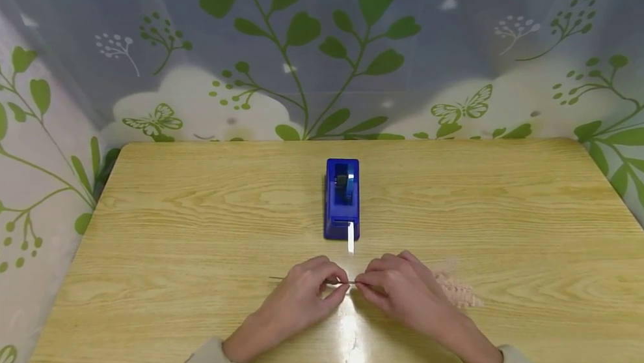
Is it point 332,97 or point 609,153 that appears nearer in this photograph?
point 332,97

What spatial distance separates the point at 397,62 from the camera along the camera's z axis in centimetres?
53.4

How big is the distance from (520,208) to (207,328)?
588mm

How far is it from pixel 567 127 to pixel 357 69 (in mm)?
476

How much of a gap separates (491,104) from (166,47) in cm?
59.8

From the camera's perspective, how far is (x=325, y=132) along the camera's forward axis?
0.69m

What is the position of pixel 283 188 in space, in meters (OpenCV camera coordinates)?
(-0.076, 0.016, 0.638)

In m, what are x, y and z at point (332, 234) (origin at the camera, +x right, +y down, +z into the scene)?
(0.018, 0.101, 0.575)

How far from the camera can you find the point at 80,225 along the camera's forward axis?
56.1cm

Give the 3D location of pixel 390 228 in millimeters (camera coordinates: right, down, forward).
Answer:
(120, 91, 598)

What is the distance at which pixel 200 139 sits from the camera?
27.75 inches

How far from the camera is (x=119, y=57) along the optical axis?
1.645ft

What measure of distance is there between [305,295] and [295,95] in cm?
38.0

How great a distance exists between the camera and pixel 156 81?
55.3cm

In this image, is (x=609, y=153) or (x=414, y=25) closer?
(x=414, y=25)

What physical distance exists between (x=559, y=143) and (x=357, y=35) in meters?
0.54

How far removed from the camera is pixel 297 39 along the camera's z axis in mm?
483

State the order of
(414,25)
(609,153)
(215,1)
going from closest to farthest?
(215,1), (414,25), (609,153)

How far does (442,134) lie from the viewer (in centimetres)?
71.2

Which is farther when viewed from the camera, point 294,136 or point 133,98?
point 294,136

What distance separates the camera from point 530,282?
21.92 inches

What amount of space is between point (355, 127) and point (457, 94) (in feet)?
0.65

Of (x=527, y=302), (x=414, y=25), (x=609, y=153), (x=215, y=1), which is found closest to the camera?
(x=215, y=1)
